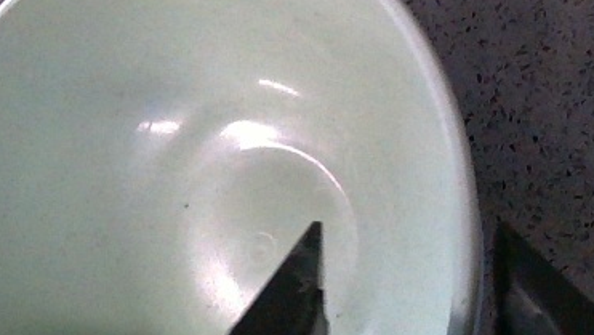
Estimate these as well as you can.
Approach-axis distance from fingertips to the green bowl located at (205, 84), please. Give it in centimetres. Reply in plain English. In the gripper's forward direction, the gap from the tips to the green bowl located at (205, 84) measures 7.8 centimetres.
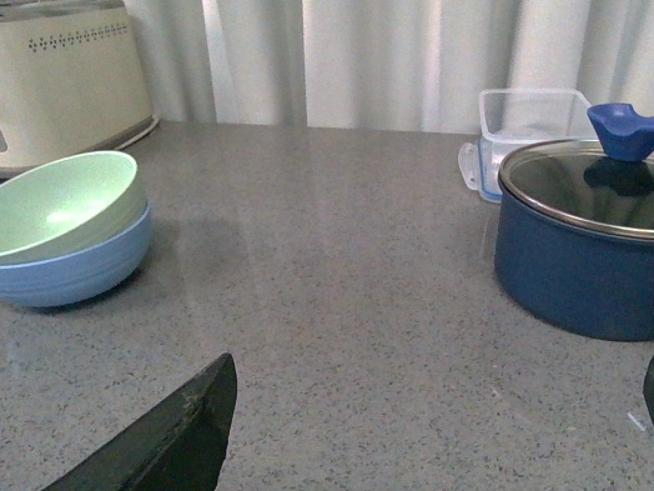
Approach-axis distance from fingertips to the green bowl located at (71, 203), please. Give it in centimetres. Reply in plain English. In the gripper's forward direction, the gap from the tips to the green bowl located at (71, 203) measures 32.4 centimetres.
